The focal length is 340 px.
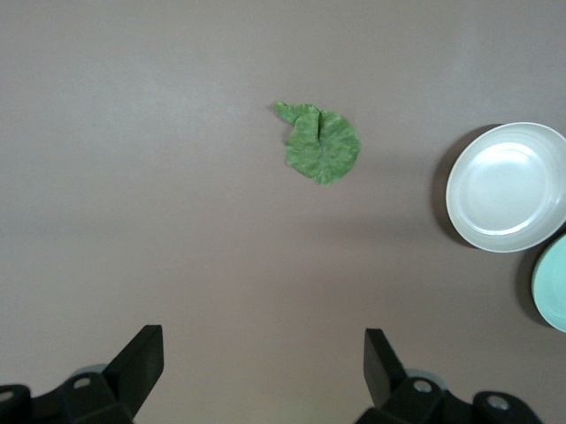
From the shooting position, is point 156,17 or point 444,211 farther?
point 444,211

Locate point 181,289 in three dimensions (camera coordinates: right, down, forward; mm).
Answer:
(-175, 124, 576)

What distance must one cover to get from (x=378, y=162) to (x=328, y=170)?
77mm

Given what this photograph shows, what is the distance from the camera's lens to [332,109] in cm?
50.7

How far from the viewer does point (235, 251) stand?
56.0cm

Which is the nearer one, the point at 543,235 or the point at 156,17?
the point at 156,17

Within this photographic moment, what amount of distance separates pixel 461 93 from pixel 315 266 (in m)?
0.343

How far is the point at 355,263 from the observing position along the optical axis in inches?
22.18

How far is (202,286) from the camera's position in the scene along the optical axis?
57.5cm

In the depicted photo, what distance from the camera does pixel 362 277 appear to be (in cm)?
56.9

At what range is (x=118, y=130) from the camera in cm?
51.5

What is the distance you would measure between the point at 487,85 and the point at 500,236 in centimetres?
23.2

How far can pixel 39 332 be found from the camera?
0.596 meters

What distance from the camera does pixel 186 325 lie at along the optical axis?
1.941ft

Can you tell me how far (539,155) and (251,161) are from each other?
17.06 inches

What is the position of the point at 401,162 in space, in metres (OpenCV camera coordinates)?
(0.177, -0.081, 0.525)

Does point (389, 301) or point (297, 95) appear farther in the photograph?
point (389, 301)

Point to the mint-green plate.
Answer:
(554,283)
